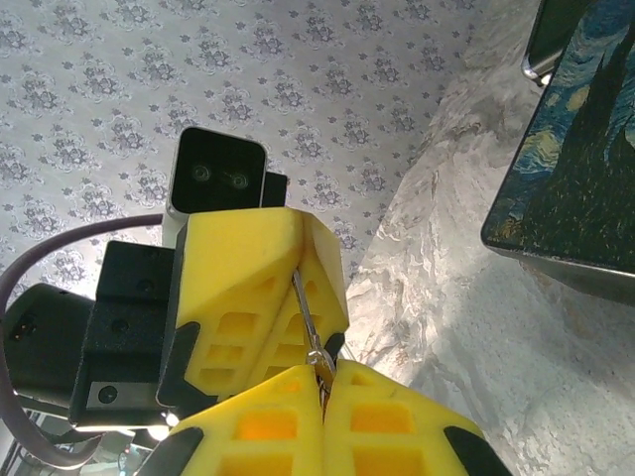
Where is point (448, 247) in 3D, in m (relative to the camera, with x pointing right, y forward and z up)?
(0.148, 0.442, -0.011)

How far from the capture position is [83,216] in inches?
22.68

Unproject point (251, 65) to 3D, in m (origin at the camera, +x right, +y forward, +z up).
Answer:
(-0.104, 0.589, 0.262)

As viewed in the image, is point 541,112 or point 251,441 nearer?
point 251,441

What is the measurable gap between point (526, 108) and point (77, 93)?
1.936ft

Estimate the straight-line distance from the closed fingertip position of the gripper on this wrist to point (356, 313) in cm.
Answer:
50.4

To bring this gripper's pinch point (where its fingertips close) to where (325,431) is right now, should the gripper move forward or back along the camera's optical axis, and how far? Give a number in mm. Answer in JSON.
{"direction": "back", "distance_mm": 31}

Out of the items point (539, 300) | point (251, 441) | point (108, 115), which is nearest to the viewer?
point (251, 441)

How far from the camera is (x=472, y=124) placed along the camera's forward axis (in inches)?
20.13

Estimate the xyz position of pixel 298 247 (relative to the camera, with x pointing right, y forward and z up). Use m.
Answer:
(-0.004, 0.076, -0.002)

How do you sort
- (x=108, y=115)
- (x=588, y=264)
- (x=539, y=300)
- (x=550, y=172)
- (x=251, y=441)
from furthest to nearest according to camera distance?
(x=108, y=115), (x=539, y=300), (x=550, y=172), (x=588, y=264), (x=251, y=441)

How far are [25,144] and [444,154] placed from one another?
598 millimetres

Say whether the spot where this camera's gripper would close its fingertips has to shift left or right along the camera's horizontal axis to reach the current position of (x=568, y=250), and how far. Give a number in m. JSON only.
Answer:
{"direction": "right", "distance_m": 0.123}

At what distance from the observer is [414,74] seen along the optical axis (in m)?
0.63

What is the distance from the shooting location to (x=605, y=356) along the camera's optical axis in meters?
0.24

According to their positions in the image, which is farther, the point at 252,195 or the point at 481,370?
the point at 481,370

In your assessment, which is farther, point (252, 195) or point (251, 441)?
point (252, 195)

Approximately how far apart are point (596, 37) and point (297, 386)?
0.28 m

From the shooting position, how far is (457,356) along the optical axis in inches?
14.01

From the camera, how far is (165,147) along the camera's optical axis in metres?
0.58

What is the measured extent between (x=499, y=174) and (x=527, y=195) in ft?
0.64

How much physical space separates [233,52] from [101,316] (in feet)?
1.82

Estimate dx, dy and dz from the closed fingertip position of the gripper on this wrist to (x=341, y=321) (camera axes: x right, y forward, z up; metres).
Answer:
(0.004, 0.002, 0.015)

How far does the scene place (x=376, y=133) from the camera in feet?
2.08

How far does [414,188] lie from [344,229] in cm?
13.3

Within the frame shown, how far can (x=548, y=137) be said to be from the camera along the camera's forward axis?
239 mm

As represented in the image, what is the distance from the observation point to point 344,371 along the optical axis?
86 millimetres
